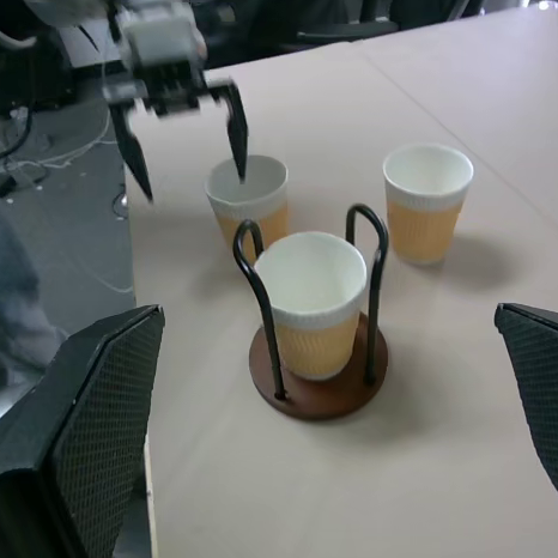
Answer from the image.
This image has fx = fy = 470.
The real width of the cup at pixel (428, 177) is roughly 6.0 centimetres.
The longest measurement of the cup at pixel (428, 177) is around 10.0 centimetres.
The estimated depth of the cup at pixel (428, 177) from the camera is 40.9 centimetres.
